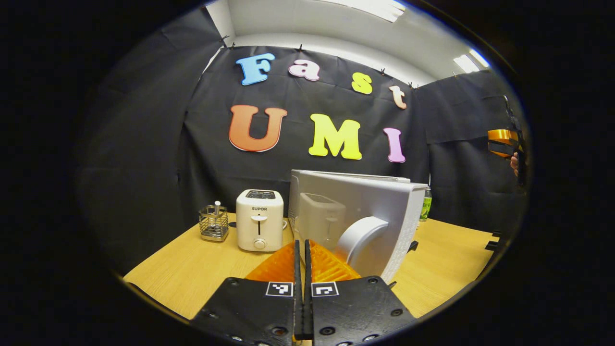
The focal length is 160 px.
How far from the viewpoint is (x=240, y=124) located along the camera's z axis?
67.8 cm

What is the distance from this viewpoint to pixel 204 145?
1.971 feet

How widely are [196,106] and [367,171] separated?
1.042m

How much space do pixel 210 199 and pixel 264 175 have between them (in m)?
0.303

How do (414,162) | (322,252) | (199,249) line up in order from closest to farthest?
(322,252) < (199,249) < (414,162)

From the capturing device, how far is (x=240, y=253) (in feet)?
0.983

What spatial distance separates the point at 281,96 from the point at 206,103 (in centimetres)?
41.9

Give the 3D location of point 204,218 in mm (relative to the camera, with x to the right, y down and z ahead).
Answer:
(-261, 128, 323)

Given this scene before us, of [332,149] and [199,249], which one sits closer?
[199,249]

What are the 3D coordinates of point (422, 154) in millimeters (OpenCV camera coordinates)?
(928, -193, 946)

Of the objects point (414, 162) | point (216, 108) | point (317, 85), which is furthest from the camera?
point (414, 162)

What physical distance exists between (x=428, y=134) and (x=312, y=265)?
4.621 feet

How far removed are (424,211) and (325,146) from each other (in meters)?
0.657

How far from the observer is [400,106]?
3.115ft

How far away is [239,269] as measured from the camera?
0.765 feet

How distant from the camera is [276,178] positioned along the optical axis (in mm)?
727

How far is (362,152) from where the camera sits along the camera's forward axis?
0.868m

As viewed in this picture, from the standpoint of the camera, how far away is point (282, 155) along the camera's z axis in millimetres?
747

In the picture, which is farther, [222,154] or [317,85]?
[317,85]

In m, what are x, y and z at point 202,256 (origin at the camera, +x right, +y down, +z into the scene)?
(-0.228, 0.205, 0.238)

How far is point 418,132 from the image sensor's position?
958mm

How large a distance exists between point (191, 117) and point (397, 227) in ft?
2.856

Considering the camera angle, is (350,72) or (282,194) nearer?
(282,194)
